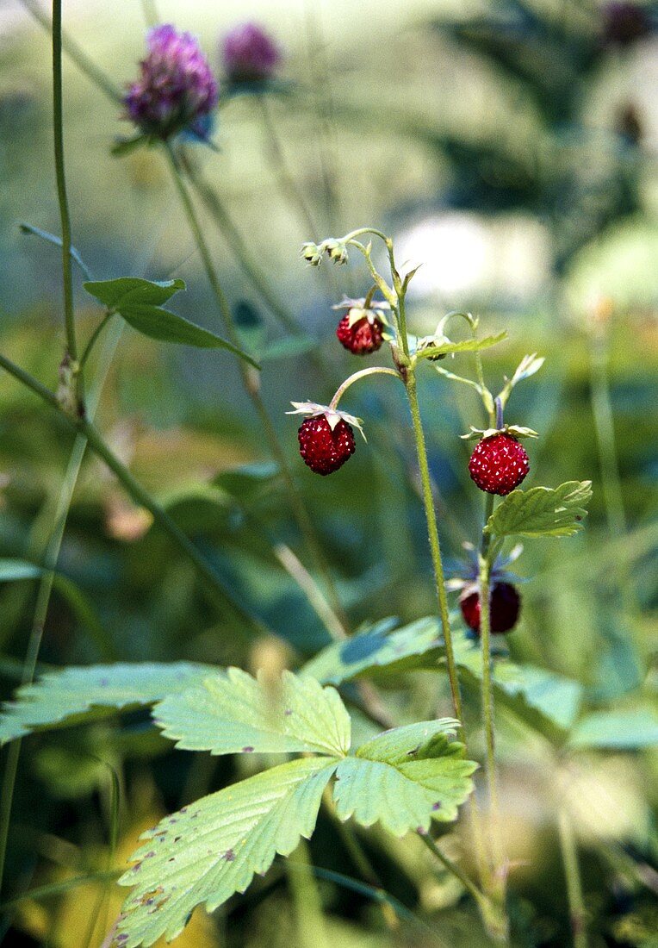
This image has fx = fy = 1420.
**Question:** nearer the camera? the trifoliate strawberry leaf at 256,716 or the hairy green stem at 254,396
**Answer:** trifoliate strawberry leaf

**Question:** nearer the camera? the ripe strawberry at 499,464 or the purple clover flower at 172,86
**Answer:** ripe strawberry

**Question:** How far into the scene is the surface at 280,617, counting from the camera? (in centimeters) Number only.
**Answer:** 43.8

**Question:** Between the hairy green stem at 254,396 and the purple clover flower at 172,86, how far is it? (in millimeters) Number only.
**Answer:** 78

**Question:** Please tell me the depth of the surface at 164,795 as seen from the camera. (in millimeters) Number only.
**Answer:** 397

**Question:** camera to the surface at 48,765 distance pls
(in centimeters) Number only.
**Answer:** 38.8

